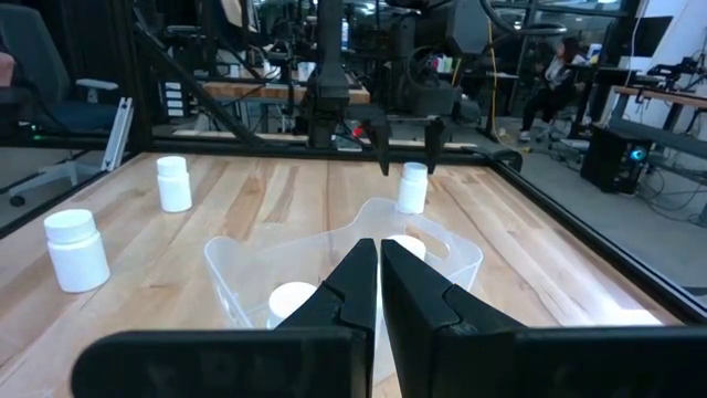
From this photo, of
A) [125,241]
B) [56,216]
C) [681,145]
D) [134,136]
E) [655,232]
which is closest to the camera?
[56,216]

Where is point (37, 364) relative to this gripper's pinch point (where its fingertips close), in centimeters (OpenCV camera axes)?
(-24.6, 10.6, 15.9)

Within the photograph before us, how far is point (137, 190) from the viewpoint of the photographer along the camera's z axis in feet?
1.84

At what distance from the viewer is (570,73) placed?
3849 millimetres

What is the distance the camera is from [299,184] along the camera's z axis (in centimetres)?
62.5

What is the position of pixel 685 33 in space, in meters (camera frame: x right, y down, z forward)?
(3.159, -1.554, 3.392)

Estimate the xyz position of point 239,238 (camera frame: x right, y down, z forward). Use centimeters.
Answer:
(-14.0, 5.0, 45.0)

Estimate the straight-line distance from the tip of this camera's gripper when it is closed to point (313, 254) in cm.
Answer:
32.6

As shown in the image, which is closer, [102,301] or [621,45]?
[102,301]

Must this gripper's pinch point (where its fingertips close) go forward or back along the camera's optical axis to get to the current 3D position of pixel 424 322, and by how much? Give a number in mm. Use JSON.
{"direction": "back", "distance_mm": 43}

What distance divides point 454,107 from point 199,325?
1.292 ft

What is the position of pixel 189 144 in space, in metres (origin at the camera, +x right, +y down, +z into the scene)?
(-0.337, -0.112, 0.746)

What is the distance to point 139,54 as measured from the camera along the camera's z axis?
2.200 feet

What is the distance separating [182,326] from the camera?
31.1 centimetres

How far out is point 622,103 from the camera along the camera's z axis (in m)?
3.49

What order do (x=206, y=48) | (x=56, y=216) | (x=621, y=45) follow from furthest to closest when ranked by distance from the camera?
(x=621, y=45) > (x=206, y=48) > (x=56, y=216)

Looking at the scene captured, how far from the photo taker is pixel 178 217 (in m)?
0.49

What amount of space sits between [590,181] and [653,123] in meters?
0.87

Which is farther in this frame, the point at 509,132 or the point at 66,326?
the point at 509,132

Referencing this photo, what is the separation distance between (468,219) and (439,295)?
0.50 metres

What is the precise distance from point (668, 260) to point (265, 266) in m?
2.80

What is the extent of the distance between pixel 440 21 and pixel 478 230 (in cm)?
27.8

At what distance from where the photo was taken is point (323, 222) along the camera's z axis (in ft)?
1.65

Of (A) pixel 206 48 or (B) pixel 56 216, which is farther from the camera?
(A) pixel 206 48

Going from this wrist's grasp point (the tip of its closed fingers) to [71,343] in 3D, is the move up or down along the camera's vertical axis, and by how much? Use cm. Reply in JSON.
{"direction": "down", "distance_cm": 9.8}

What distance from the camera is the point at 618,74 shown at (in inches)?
139.98

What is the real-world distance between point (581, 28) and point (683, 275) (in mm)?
3029
